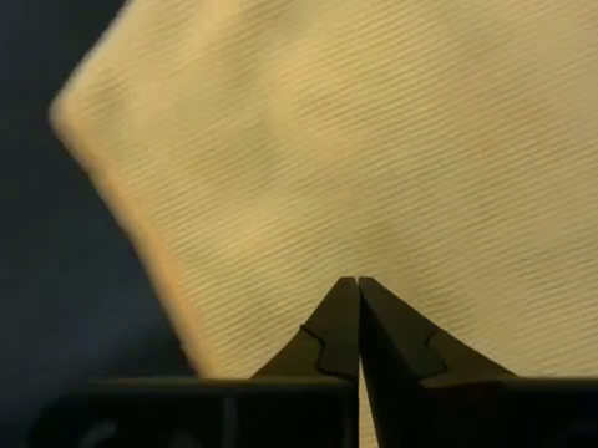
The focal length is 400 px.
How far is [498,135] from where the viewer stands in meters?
0.114

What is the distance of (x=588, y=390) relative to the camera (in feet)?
0.110

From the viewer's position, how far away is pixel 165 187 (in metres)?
0.133

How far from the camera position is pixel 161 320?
0.440ft

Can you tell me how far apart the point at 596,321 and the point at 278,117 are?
0.112 m

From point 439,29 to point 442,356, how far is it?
0.097 m

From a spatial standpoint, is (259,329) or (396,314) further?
(259,329)

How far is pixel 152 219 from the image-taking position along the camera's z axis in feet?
0.441

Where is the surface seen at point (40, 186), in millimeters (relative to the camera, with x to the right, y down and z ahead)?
(-87, -13, 140)

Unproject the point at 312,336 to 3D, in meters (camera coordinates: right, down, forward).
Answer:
(0.002, 0.020, 0.071)

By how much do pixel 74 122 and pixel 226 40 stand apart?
58mm

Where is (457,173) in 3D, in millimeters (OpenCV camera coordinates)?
(47, -15, 117)

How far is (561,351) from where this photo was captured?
0.113m

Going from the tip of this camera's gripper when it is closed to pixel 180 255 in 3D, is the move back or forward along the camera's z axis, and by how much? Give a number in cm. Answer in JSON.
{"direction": "forward", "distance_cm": 2.4}

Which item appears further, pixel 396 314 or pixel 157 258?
pixel 157 258

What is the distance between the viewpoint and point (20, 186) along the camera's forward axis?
14.2 centimetres

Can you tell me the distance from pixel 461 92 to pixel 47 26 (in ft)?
0.443

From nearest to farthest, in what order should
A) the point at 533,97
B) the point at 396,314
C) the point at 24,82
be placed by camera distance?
the point at 396,314 → the point at 533,97 → the point at 24,82

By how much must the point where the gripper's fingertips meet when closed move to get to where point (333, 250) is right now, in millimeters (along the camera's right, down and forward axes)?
(-5, -12, 16)

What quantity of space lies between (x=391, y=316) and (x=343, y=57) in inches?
3.19

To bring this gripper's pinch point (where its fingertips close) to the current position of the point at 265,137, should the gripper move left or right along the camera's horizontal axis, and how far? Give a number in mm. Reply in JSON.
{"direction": "left", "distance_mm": 26}

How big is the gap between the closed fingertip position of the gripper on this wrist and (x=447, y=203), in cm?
4.0

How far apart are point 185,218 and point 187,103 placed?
37 millimetres

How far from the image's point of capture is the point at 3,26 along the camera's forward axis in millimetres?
141

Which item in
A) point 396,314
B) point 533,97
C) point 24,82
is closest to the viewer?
point 396,314

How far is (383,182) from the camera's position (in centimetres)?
12.1

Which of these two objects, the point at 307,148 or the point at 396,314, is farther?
the point at 307,148
